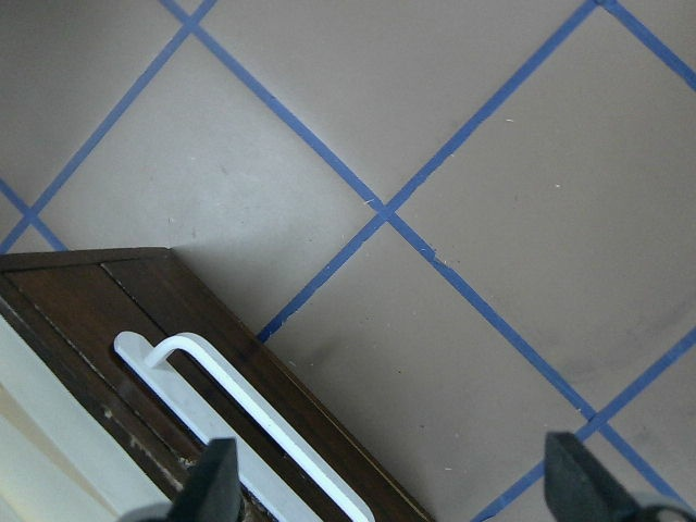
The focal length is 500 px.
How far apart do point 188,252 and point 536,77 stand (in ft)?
1.09

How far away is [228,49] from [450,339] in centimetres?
31.7

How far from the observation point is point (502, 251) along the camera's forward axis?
1.367ft

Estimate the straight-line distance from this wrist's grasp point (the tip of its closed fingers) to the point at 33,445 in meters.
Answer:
0.16

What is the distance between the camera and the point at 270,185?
0.44 meters

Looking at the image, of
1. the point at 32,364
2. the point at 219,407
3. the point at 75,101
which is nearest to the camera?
the point at 32,364

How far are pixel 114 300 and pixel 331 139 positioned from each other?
0.707 feet

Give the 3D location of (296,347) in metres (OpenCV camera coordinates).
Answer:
(-0.052, 0.080, 0.447)

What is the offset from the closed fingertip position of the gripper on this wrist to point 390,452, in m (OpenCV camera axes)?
(0.021, 0.111, 0.280)

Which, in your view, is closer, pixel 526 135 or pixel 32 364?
pixel 32 364

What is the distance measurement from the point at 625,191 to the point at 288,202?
27.7 centimetres

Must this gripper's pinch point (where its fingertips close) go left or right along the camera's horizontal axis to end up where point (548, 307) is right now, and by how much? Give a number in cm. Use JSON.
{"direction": "right", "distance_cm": 14.9}

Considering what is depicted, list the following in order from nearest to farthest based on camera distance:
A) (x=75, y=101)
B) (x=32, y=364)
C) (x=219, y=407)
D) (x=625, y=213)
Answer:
(x=32, y=364) → (x=219, y=407) → (x=625, y=213) → (x=75, y=101)

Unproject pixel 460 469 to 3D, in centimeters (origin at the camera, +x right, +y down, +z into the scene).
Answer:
(9.1, 18.2, 43.2)

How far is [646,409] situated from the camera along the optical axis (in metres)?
0.41

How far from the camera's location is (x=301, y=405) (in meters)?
0.41

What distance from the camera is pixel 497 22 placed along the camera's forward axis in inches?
15.99

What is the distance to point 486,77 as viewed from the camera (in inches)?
16.15

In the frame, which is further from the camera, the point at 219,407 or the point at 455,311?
the point at 455,311

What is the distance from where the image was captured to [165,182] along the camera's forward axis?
1.494 feet

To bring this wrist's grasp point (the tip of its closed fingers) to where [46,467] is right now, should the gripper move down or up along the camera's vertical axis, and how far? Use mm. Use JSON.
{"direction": "down", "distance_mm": 28}

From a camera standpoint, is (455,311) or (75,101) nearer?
(455,311)

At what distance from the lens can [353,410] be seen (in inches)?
17.40

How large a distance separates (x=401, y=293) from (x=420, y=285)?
0.056ft

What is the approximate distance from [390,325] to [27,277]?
268 millimetres

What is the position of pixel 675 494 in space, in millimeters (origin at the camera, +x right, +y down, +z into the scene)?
(263, 193, 407)

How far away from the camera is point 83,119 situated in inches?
18.26
